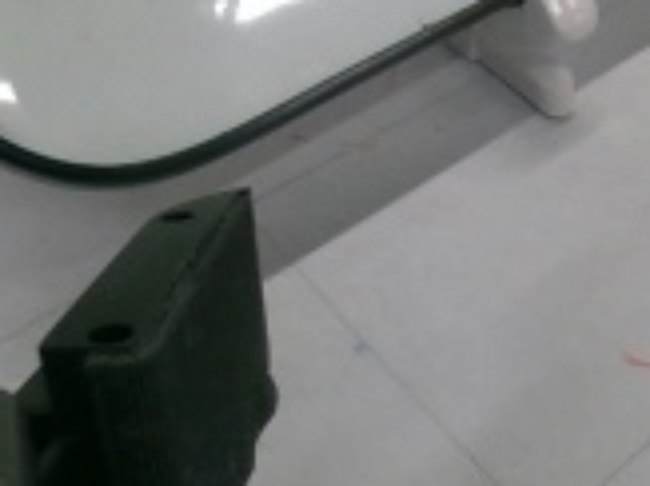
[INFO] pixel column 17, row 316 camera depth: 7 inches
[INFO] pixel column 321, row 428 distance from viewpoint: 6 inches
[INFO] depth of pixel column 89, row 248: 7 inches
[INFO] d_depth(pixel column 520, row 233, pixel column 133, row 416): 4 inches
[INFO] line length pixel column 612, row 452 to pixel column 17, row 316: 5 inches
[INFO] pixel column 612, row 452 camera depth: 6 inches
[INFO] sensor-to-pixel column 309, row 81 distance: 7 inches
